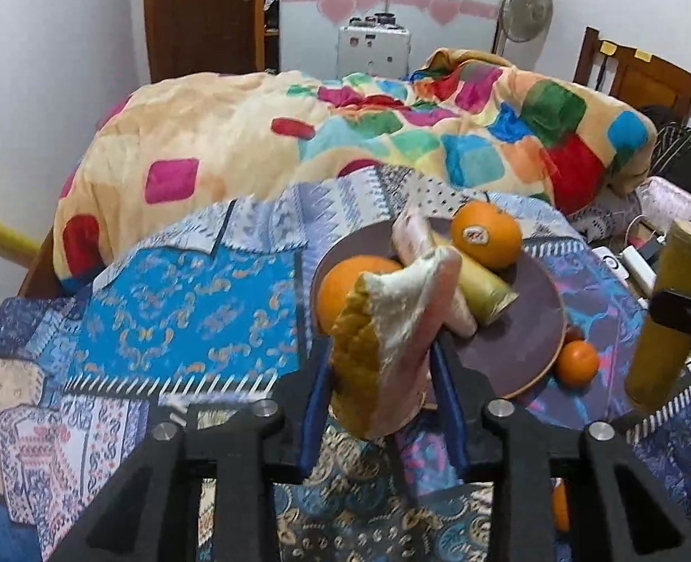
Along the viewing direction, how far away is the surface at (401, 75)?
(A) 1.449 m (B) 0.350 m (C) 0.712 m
A
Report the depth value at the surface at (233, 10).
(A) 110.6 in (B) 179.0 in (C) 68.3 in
C
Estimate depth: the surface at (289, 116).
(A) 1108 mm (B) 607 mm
B
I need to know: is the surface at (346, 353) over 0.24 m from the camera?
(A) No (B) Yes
A
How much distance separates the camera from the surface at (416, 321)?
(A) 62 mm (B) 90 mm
B
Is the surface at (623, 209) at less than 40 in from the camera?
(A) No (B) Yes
B
